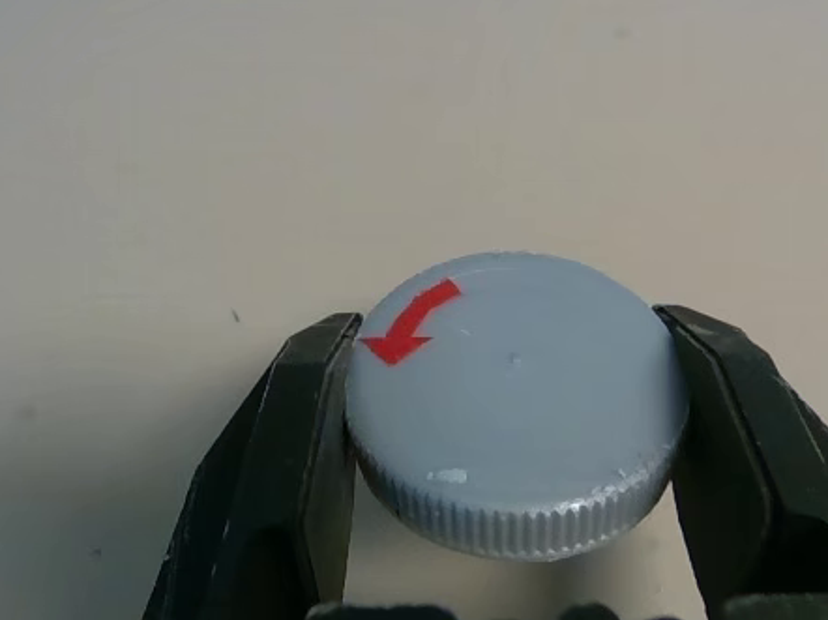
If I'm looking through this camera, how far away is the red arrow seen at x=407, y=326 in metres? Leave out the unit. 0.114
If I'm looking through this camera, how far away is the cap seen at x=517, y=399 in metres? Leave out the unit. 0.105
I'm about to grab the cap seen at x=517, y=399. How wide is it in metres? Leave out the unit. 0.048
